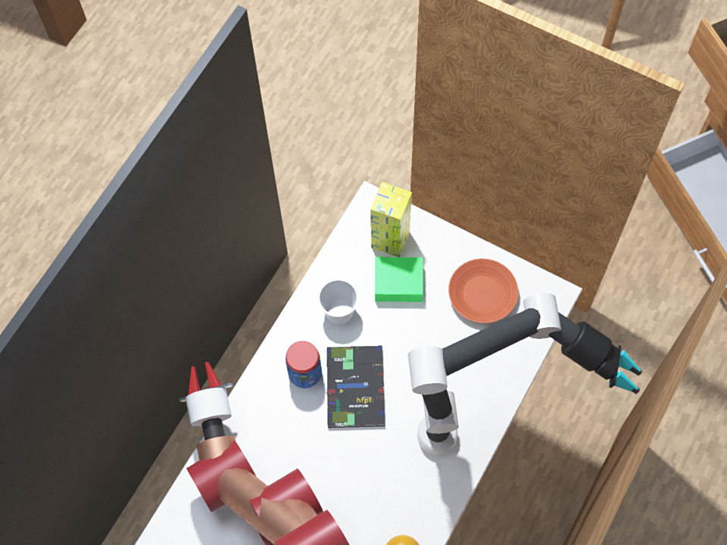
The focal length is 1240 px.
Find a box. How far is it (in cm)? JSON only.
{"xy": [398, 279], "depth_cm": 261.6}
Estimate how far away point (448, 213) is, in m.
3.29
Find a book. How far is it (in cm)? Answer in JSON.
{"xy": [355, 386], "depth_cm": 255.3}
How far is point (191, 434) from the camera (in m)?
3.25
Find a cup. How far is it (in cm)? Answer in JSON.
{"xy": [338, 300], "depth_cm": 264.0}
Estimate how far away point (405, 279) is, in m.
2.62
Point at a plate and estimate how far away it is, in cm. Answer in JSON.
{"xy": [483, 290], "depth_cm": 264.5}
